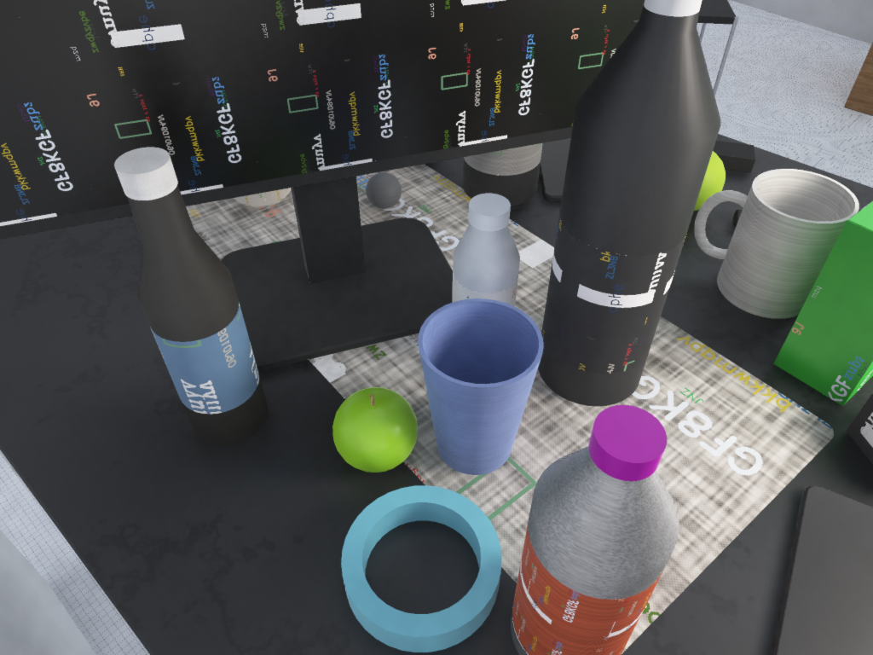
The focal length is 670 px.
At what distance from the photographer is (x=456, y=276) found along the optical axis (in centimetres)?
51.3

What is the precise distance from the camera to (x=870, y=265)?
0.47 metres

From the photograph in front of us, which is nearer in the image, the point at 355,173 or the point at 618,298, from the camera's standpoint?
the point at 618,298

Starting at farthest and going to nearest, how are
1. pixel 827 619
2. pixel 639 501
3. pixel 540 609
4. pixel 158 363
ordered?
1. pixel 158 363
2. pixel 827 619
3. pixel 540 609
4. pixel 639 501

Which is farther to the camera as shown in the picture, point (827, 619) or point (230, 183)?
point (230, 183)

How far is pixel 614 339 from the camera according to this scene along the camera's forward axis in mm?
489

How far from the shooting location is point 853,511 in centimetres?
46.5

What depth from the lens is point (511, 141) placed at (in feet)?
1.95

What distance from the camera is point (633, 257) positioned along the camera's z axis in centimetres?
43.7

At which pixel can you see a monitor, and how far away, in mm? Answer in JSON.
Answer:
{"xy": [289, 128], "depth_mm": 519}

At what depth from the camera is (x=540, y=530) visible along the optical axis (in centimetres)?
31.1

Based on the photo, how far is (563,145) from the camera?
2.743ft

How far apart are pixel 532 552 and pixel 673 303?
37.9cm

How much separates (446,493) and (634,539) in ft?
0.62

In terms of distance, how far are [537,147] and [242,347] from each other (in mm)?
407

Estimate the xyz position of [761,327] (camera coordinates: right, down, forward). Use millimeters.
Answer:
(298, 0, 610)

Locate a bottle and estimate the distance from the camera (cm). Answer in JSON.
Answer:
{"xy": [627, 205], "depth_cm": 41.1}

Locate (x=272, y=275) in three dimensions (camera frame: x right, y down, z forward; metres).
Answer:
(-0.160, -0.050, 0.649)

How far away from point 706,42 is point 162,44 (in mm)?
3214
